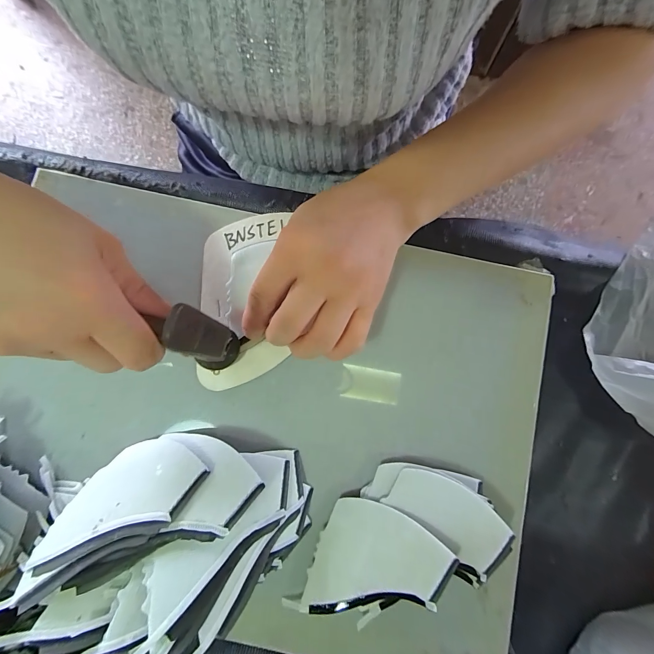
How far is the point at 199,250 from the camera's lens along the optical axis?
9.51 inches

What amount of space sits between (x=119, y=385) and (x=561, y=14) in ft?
1.200

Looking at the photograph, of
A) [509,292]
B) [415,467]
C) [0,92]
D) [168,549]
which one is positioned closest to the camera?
[168,549]

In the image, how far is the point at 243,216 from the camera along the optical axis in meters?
0.240

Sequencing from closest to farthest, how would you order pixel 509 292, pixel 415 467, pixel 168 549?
pixel 168 549 → pixel 415 467 → pixel 509 292

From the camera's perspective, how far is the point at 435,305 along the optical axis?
234 mm

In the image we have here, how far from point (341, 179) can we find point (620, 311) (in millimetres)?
266

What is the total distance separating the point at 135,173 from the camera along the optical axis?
0.262 m

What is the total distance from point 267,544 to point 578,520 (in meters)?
0.227

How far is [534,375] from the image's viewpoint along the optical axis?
0.226 meters

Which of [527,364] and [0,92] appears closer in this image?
[527,364]

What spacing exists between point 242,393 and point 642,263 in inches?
12.56

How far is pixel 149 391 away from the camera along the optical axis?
0.751ft

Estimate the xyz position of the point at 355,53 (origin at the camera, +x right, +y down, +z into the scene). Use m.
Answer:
(0.013, -0.126, 0.144)

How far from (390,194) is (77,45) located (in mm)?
1580

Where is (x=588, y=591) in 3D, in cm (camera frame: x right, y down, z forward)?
(18.7, 18.9, 22.5)

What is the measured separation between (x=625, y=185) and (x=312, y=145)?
127.0 centimetres

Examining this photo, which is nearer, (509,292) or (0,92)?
(509,292)

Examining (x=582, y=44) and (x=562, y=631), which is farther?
(x=562, y=631)

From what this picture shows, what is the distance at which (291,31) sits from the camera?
0.472 ft

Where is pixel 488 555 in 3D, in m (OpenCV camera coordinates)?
(0.098, 0.139, 0.191)

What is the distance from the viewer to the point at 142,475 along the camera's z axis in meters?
0.193

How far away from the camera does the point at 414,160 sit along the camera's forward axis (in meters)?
0.202
